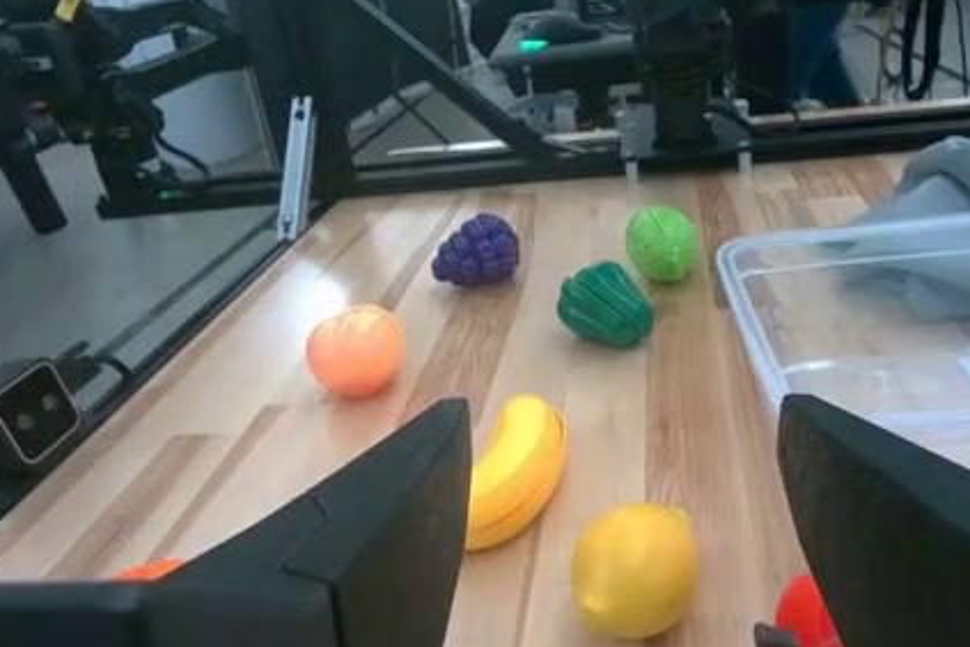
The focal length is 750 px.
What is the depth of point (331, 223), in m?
0.715
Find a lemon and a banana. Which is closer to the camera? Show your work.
Lemon: pixel (636, 556), depth ≈ 25.0 cm
Banana: pixel (519, 466), depth ≈ 31.2 cm
Depths: 25.0 < 31.2
Closer to the camera: lemon
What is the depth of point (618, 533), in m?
0.256
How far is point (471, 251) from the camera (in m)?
0.526
